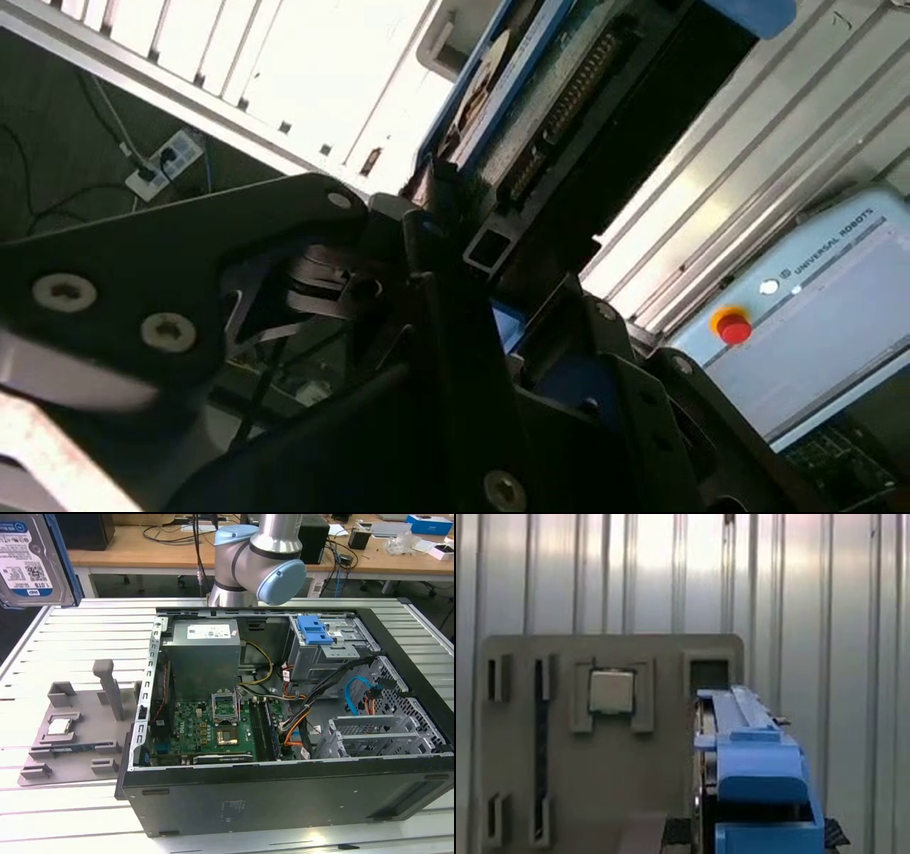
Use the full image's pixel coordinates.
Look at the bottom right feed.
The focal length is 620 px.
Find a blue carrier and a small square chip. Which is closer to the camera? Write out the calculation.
Blue carrier: at (757, 851), depth ≈ 11.5 cm
Small square chip: at (612, 693), depth ≈ 47.7 cm
Comparison: 11.5 < 47.7
Closer to the camera: blue carrier
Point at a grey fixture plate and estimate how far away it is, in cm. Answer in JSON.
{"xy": [601, 775], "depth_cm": 48.6}
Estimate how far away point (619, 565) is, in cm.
50.1
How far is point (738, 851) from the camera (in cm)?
11.5
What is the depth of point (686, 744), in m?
0.488
